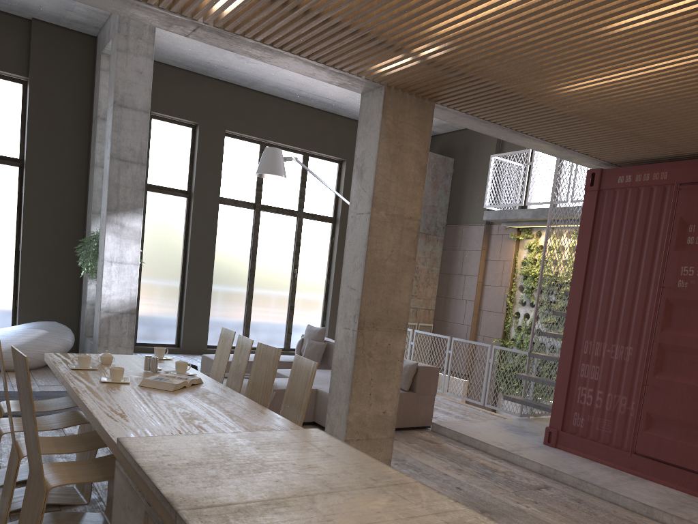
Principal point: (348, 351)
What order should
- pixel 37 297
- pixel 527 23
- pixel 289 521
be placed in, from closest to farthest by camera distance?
pixel 289 521 < pixel 527 23 < pixel 37 297

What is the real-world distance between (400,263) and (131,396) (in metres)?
2.51

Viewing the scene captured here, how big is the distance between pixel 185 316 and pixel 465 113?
753 cm

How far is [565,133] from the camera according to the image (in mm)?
5460

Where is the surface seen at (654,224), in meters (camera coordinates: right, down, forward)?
(3.02, -1.27, 5.92)

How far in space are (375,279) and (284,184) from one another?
26.2 ft

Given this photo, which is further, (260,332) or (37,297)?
(260,332)

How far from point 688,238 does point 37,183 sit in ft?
29.8

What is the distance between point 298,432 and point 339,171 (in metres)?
10.7

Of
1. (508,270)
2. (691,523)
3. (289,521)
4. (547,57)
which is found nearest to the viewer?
(289,521)

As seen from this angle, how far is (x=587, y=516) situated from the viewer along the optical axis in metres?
4.94

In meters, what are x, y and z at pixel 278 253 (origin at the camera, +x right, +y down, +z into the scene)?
(-1.46, -2.05, 12.40)

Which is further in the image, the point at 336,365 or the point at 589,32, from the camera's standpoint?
the point at 336,365

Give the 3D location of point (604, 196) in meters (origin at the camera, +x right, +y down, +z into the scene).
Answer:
(2.74, -1.66, 6.39)

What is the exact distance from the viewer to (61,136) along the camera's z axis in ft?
31.1

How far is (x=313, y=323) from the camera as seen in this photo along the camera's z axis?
13.1 meters

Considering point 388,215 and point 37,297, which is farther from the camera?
point 37,297

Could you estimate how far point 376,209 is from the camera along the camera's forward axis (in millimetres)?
4843

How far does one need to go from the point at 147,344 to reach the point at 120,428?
343 inches

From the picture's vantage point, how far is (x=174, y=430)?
294 centimetres

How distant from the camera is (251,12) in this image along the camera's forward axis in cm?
366

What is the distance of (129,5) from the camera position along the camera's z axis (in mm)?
3743

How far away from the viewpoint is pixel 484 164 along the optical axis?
39.1 feet
